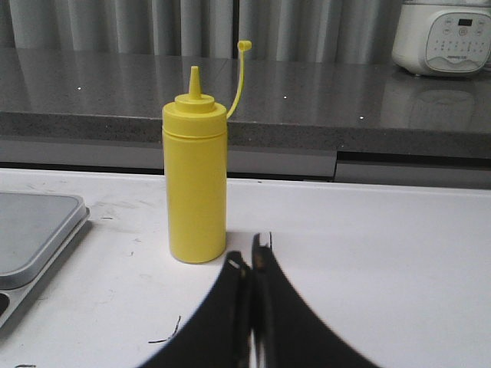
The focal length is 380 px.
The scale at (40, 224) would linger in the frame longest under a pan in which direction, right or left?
left
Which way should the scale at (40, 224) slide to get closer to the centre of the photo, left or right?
right
